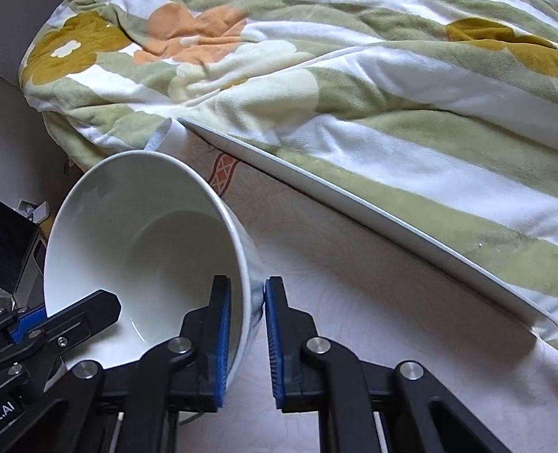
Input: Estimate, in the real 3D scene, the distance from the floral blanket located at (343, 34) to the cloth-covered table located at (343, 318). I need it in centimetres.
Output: Around 41.1 centimeters.
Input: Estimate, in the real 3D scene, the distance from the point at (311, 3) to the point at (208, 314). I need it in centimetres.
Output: Around 54.5 centimeters.
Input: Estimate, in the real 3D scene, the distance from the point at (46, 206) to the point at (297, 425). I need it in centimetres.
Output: Around 91.7 centimeters.
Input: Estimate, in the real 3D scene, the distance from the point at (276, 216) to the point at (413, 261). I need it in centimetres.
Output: Around 8.2 centimeters.
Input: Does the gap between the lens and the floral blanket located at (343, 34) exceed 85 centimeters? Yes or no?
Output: no
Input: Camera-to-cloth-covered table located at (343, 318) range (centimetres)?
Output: Close to 15.4 centimeters.
